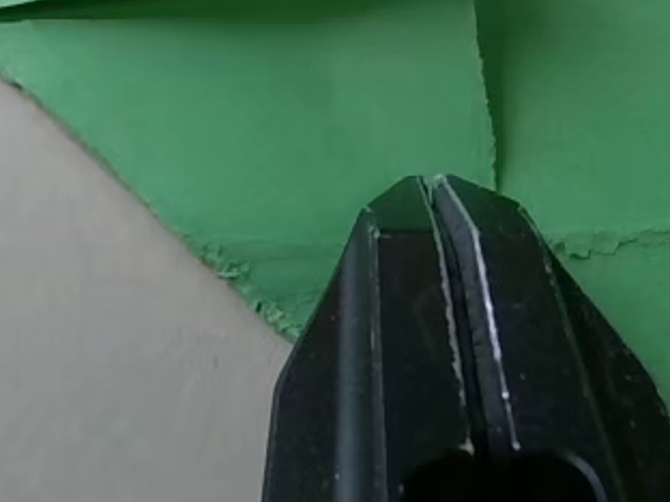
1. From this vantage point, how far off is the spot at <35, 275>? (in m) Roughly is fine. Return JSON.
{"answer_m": 0.11}
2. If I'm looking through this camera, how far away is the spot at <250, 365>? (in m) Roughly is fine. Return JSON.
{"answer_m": 0.10}
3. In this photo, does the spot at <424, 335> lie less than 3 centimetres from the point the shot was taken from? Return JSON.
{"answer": false}
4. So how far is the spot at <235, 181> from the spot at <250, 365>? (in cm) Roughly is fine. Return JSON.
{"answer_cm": 2}
